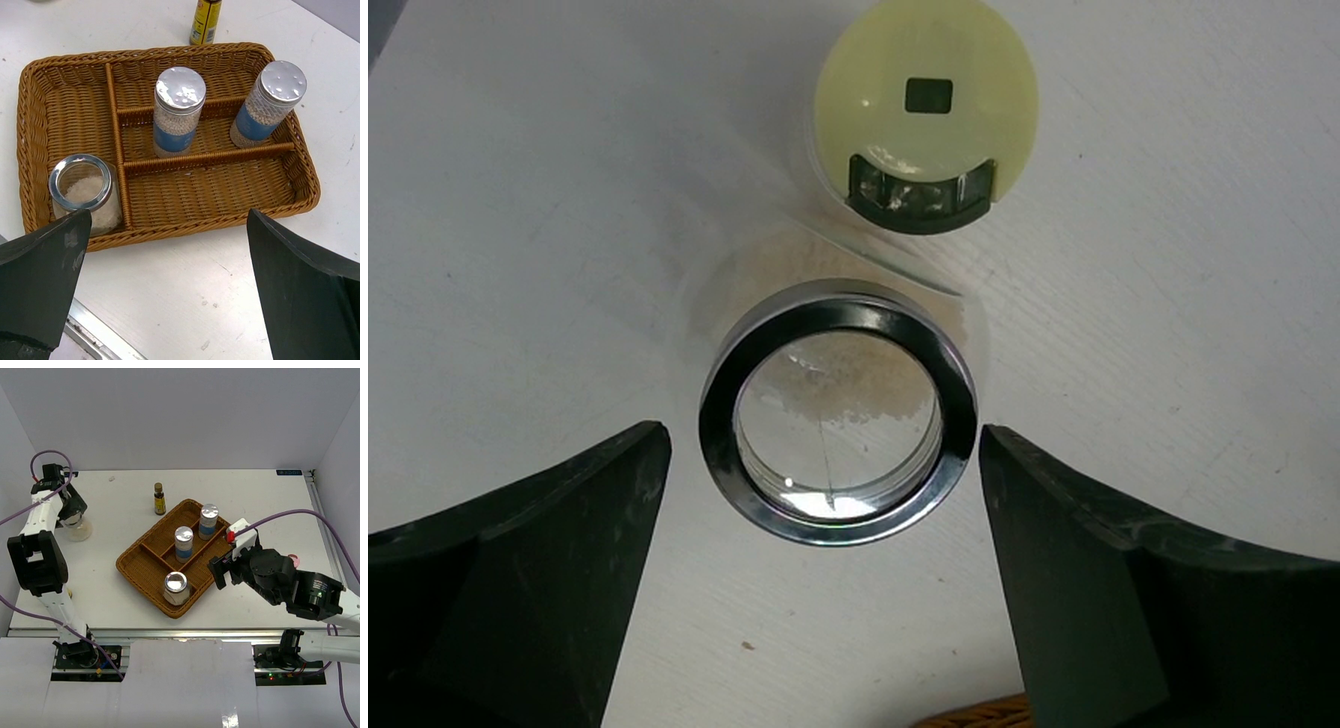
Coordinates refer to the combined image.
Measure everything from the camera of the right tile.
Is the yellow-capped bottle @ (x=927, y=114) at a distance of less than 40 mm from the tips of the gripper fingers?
no
